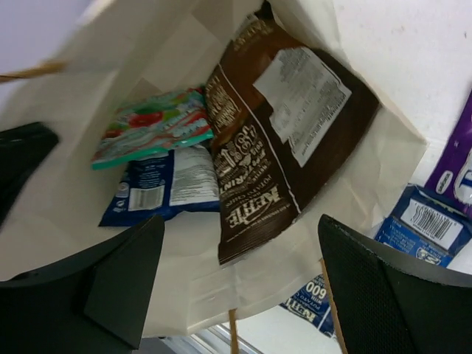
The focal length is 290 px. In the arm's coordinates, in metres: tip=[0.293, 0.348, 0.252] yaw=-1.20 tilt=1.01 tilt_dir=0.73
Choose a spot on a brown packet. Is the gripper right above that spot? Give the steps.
Brown packet: at (285, 134)
Where the gripper would land: (294, 208)
Gap right in the image: about -0.016 m
Gap up in the image: about 0.063 m
Image right, in the arm's axes = (cos(yaw), sin(yaw)) = (cos(-1.20), sin(-1.20)) = (0.362, -0.932)
Image up, in the arm's axes = (-sin(yaw), cos(yaw)) = (0.932, 0.362)
Move = gap right * image right + gap up * image up = -0.016 * (0.362, -0.932) + 0.063 * (0.932, 0.362) = (0.053, 0.038) m
Goal = tip + move = (0.293, 0.348) + (0.053, 0.038) = (0.346, 0.386) m
Distance to move = sqrt(0.053^2 + 0.038^2) = 0.065 m
Lined up (within 0.02 m)? 0.065 >= 0.02, so no
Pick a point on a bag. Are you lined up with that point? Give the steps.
Bag: at (112, 58)
Where the gripper would land: (294, 208)
Gap right in the image: about -0.061 m
Gap up in the image: about 0.084 m
Image right, in the arm's axes = (cos(yaw), sin(yaw)) = (cos(-1.20), sin(-1.20)) = (0.362, -0.932)
Image up, in the arm's axes = (-sin(yaw), cos(yaw)) = (0.932, 0.362)
Move = gap right * image right + gap up * image up = -0.061 * (0.362, -0.932) + 0.084 * (0.932, 0.362) = (0.056, 0.087) m
Goal = tip + move = (0.293, 0.348) + (0.056, 0.087) = (0.349, 0.435) m
Distance to move = sqrt(0.056^2 + 0.087^2) = 0.103 m
Lined up (within 0.02 m)? 0.103 >= 0.02, so no
